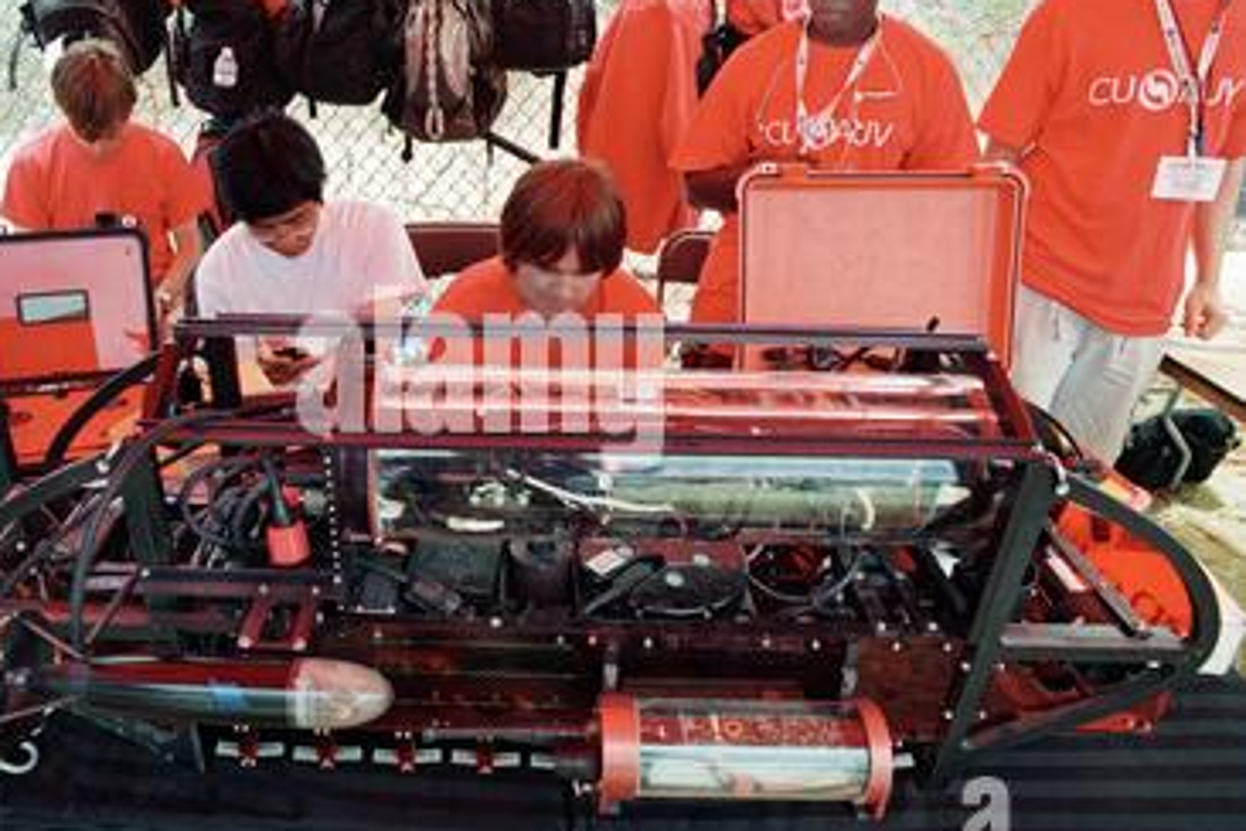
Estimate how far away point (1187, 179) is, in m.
2.46
